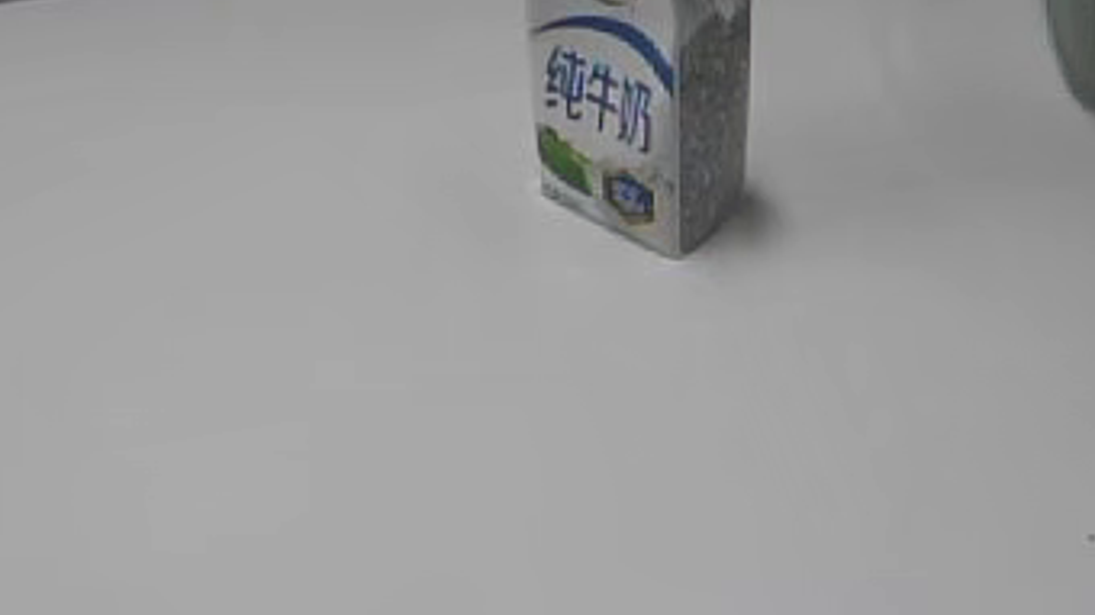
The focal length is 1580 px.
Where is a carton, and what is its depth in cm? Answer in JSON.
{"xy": [636, 62], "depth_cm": 46.9}
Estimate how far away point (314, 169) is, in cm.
56.0
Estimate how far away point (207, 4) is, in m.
0.644
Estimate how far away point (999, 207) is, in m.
0.514
